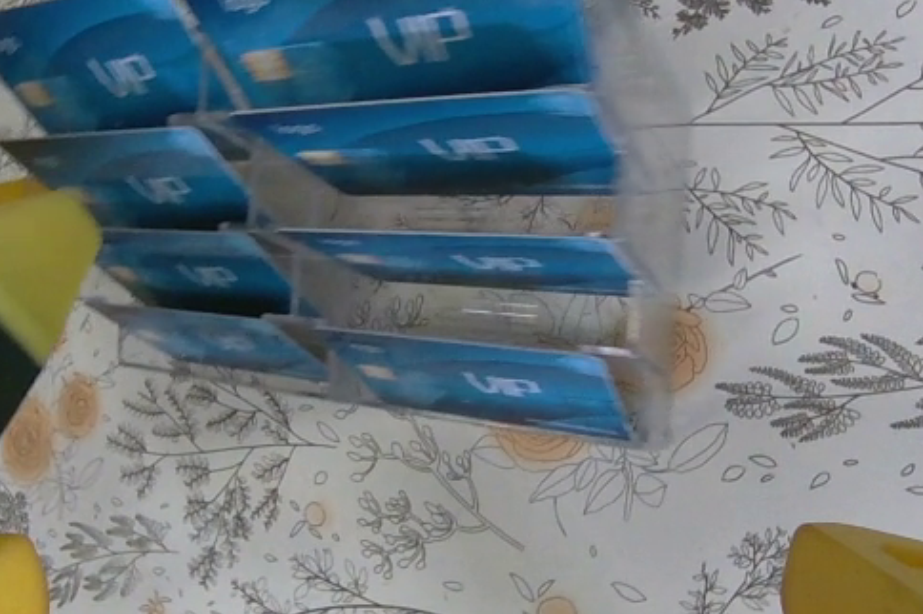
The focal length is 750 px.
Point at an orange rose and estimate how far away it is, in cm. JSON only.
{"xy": [81, 395], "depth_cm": 34.2}
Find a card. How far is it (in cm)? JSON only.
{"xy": [292, 4], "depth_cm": 15.7}
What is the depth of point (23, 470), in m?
0.36
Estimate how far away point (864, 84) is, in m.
0.20
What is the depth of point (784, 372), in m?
0.20
